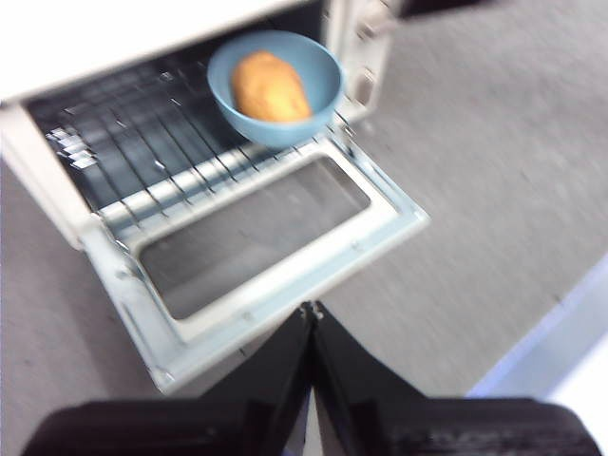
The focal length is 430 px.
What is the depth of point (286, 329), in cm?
10.8
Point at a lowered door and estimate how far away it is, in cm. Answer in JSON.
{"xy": [284, 276], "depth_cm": 39.0}
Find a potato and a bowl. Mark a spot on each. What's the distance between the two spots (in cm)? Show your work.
Potato: pixel (271, 86), depth: about 39.0 cm
Bowl: pixel (284, 133), depth: about 38.4 cm
Gap across the image: about 4.5 cm
Depth gap = 39.0 - 38.4 = 0.6 cm
Distance = sqrt(gap across the image^2 + depth gap^2) = sqrt(4.5^2 + 0.6^2) = 4.5 cm
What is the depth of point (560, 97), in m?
0.607
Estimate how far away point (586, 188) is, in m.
0.522
